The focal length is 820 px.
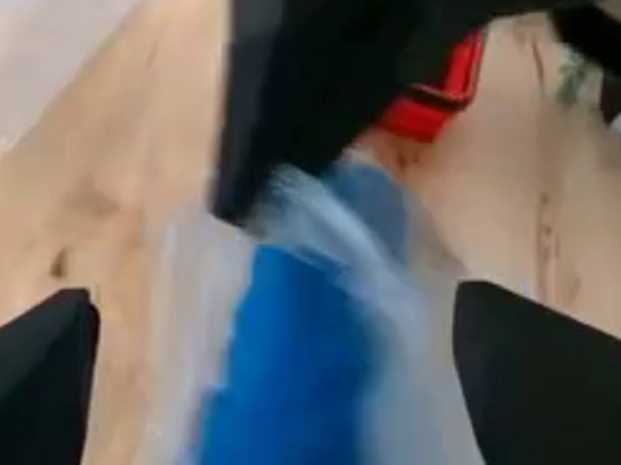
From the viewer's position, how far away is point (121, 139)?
526mm

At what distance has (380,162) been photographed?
0.56 metres

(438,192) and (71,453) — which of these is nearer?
(71,453)

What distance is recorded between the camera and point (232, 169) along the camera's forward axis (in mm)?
148

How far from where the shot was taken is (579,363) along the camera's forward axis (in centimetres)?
8.4

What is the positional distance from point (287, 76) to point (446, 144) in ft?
1.49

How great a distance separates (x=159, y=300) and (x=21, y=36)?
0.545 ft

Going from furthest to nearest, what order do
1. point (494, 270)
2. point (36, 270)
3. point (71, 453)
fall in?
point (494, 270) → point (36, 270) → point (71, 453)

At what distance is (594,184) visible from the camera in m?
0.59

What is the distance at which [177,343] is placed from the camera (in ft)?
1.47

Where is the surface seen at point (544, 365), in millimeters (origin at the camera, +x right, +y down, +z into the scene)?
(23, 13, 87)

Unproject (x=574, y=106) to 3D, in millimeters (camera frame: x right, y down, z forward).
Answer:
(197, -96, 640)

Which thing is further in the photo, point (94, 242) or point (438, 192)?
point (438, 192)

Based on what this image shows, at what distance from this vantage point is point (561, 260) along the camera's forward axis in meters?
0.54

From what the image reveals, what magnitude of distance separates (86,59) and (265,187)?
455 mm

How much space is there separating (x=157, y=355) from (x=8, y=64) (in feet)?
0.59

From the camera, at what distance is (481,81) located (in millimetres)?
635

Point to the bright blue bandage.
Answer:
[275, 400]
